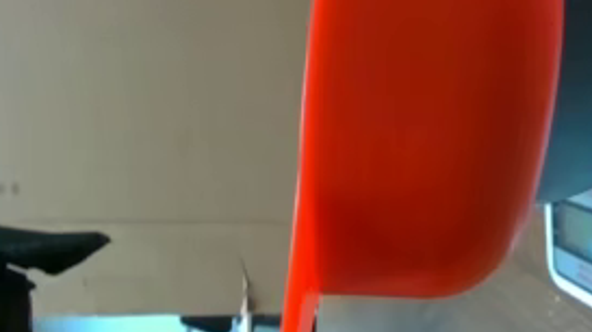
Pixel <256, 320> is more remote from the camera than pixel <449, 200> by 1.021 metres.
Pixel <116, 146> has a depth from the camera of 0.994 metres.
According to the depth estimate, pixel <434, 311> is 0.554 metres from the camera.
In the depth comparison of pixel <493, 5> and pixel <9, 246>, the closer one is pixel <493, 5>.
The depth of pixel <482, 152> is 0.087 metres.
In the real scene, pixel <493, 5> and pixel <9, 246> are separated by 0.457 metres, point to point.
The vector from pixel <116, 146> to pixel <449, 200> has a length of 0.946 metres.
